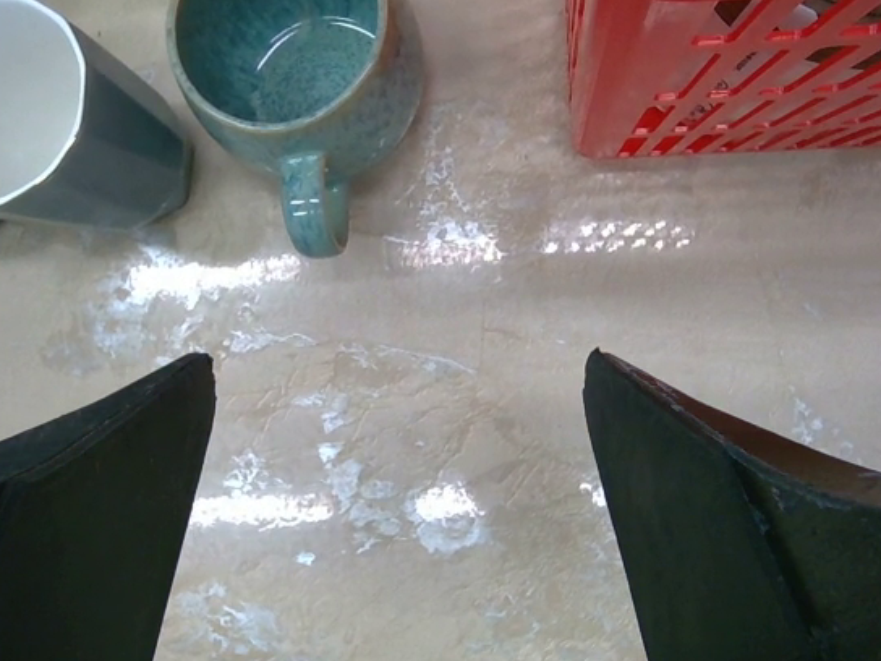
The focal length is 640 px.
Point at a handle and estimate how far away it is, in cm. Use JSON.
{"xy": [313, 201], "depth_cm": 25.6}
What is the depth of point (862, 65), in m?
0.181
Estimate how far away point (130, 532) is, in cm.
10.4
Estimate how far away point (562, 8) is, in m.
0.318
